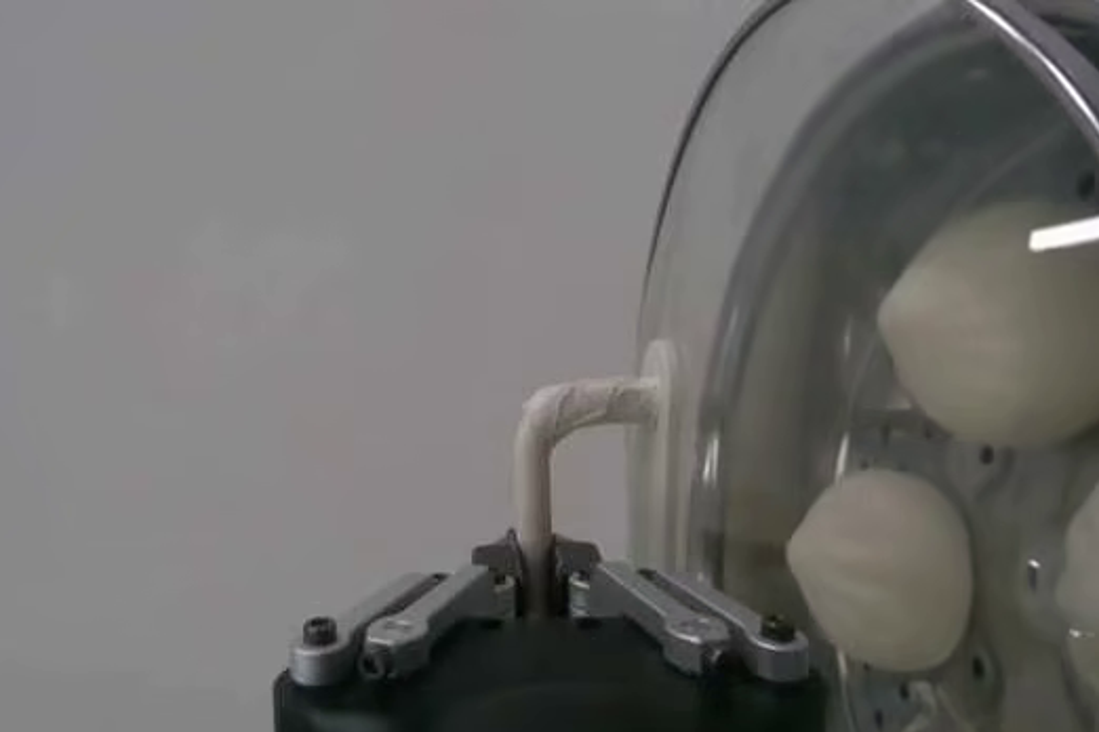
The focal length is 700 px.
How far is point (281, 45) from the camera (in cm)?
54.6
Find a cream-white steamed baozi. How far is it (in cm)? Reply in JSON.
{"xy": [878, 543], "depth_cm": 25.4}
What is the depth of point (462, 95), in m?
0.556
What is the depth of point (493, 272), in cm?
54.8
